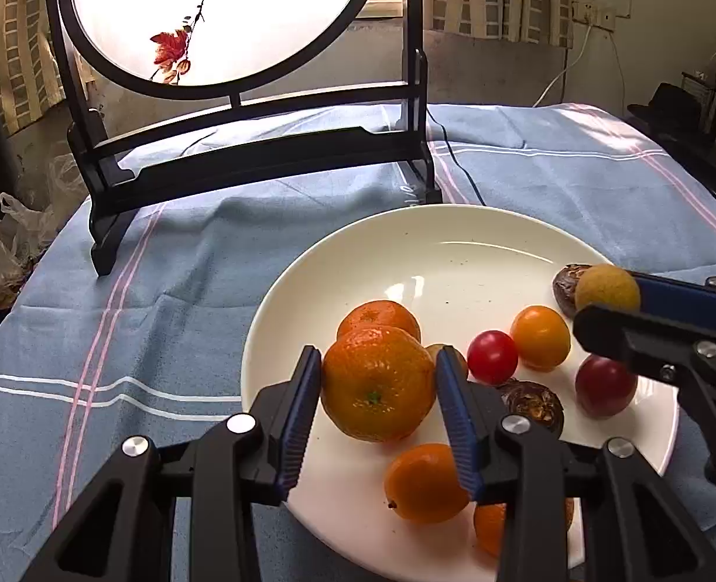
(1) Taking the spot at column 558, row 465 as the reference, how far behind it is the spot at column 528, row 319 in depth?
a: 22.4 cm
b: 7.6 cm
c: 13.0 cm
d: 38.4 cm
Solution: c
(2) I'd like the distance from the camera to the table at pixel column 178, row 263.
a: 6.8 cm
b: 3.3 cm
c: 14.0 cm
d: 28.9 cm
Solution: d
(3) distance from camera to the white plate at pixel column 441, row 257?
a: 26.5 cm
b: 6.3 cm
c: 12.9 cm
d: 3.1 cm
Solution: a
